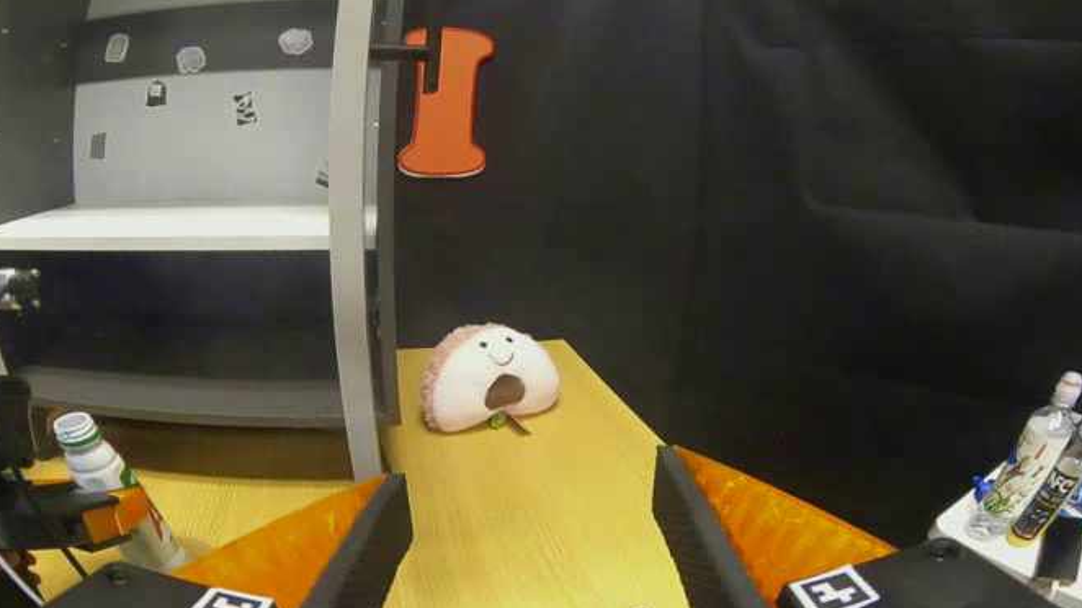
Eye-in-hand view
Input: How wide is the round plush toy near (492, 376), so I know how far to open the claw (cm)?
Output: Somewhere near 19.1 cm.
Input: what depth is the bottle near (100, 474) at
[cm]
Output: Somewhere near 23.1 cm.
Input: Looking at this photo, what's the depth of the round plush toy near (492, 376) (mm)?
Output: Close to 710 mm.
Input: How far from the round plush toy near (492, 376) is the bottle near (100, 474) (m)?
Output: That's roughly 0.538 m.
